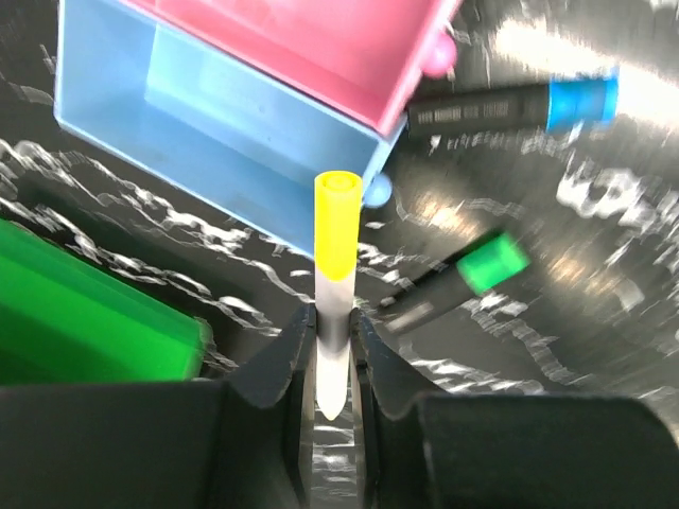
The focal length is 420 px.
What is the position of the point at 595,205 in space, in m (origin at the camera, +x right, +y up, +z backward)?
(0.152, 0.032, -0.244)

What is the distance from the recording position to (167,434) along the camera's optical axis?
31mm

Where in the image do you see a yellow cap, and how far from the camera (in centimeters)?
(337,228), 10.9 centimeters

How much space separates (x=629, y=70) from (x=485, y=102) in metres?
0.074

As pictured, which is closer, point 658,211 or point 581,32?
point 581,32

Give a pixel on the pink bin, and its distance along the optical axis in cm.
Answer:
(318, 42), 23.6 cm

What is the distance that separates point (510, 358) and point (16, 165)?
410mm

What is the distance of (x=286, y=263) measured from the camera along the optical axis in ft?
1.010

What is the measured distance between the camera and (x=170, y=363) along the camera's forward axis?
0.370m

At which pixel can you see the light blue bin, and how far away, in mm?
(212, 138), 273 mm

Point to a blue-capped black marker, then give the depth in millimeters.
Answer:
(509,106), 218 millimeters

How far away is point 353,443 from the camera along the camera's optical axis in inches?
14.60

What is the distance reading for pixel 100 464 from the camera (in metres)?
0.030

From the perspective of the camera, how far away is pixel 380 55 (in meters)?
0.232

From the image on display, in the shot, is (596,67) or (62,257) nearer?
(596,67)

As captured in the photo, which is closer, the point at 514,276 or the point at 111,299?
the point at 514,276

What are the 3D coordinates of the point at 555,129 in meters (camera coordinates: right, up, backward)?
(0.121, 0.073, -0.232)

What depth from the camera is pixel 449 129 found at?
0.234 meters

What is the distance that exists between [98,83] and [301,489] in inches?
9.64

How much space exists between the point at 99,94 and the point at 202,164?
0.069 m

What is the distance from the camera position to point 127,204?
1.040ft
